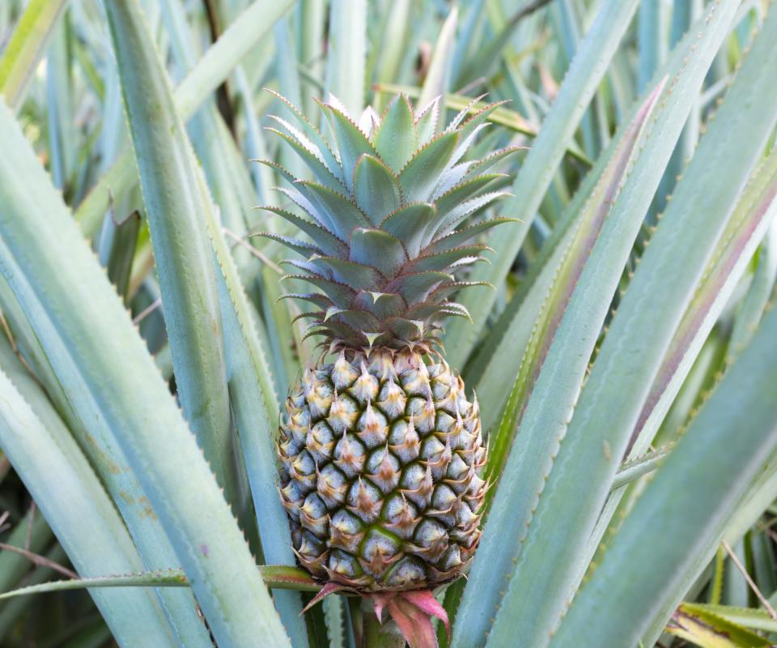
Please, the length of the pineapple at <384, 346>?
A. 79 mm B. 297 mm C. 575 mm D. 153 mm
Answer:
B
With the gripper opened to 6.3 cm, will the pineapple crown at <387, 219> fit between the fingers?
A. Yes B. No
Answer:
B
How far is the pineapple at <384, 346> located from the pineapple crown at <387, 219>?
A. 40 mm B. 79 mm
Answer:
B
